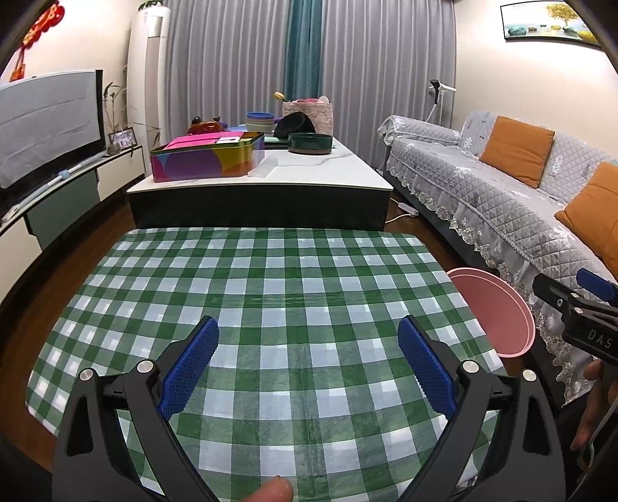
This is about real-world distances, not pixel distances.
range the spot at pixel (417, 409) to the spot at pixel (152, 353) - 31.1 cm
range the spot at pixel (333, 336) to the spot at pixel (183, 100) - 246.3 cm
range the spot at pixel (284, 316) to the spot at pixel (411, 429) - 20.8 cm
